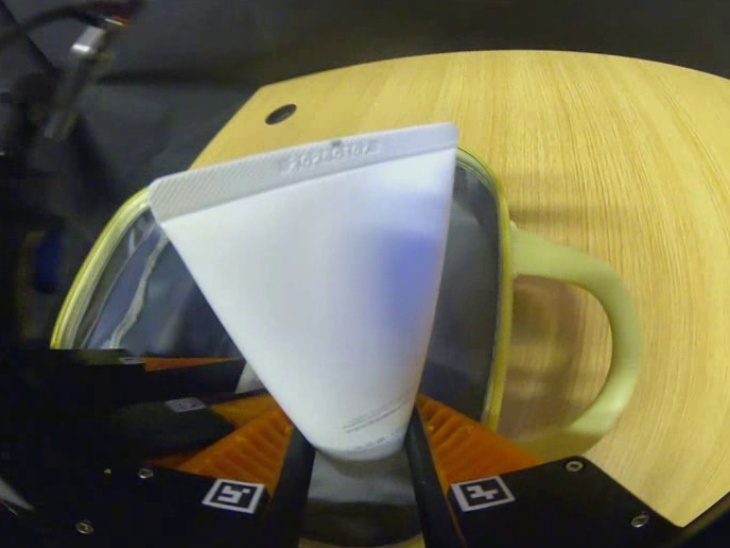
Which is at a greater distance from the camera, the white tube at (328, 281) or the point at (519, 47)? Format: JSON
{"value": "point at (519, 47)"}
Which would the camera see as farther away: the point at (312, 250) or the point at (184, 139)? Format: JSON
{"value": "point at (184, 139)"}
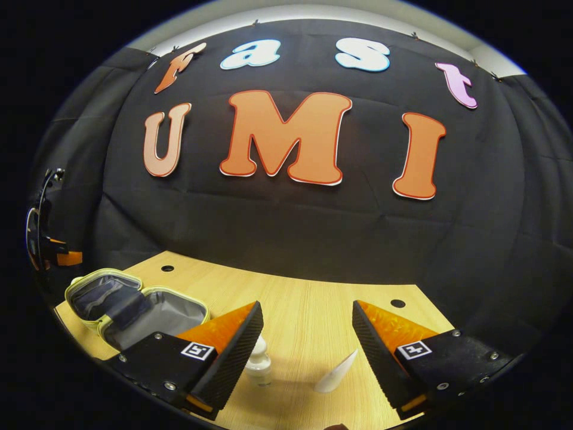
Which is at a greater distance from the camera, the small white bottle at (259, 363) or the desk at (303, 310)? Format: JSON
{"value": "desk"}
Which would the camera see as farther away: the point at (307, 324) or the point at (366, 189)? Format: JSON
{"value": "point at (366, 189)"}
